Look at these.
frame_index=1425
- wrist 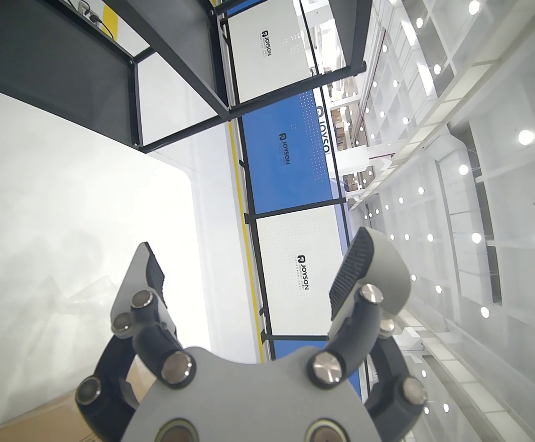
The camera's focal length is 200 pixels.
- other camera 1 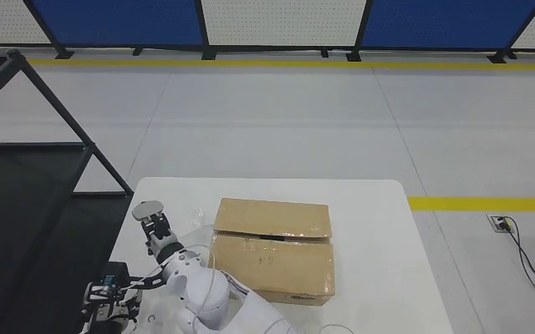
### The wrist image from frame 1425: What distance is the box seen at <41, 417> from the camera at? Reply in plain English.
The box seen at <41, 417> is at a depth of 0.20 meters.

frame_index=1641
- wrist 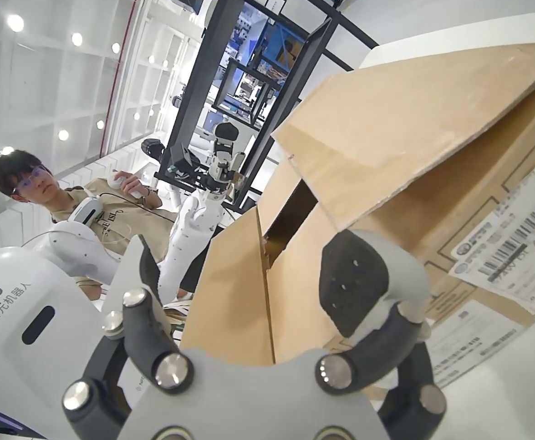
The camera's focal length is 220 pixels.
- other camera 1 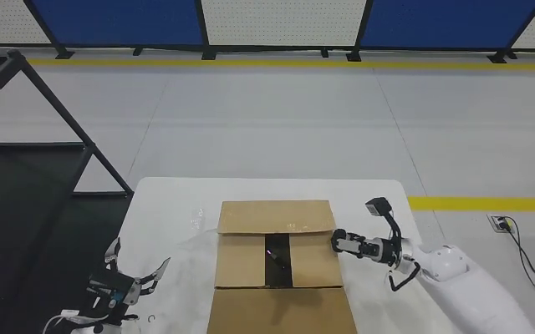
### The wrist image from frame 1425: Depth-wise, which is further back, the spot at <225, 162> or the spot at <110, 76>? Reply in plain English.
Depth comparison of the spot at <225, 162> and the spot at <110, 76>: the farther is the spot at <225, 162>.

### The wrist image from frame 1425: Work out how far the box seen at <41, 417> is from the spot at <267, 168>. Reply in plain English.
Taking depth into account, the box seen at <41, 417> and the spot at <267, 168> are 2.40 meters apart.

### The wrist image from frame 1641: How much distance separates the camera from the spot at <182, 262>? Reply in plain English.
In camera coordinates, the spot at <182, 262> has a depth of 0.66 meters.

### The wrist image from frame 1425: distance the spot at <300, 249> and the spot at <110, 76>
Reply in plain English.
The estimated distance from the spot at <110, 76> to the spot at <300, 249> is 2.04 meters.

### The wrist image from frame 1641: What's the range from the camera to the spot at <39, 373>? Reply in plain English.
Relative to the camera, the spot at <39, 373> sits at a depth of 0.33 meters.

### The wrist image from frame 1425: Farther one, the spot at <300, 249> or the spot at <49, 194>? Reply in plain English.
Of the pair the spot at <300, 249> and the spot at <49, 194>, the one farther out is the spot at <300, 249>.

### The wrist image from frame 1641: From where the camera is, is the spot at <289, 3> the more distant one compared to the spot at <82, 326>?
Yep

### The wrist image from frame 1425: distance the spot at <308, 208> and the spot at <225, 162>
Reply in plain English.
The distance separating the spot at <308, 208> and the spot at <225, 162> is roughly 1.03 meters.

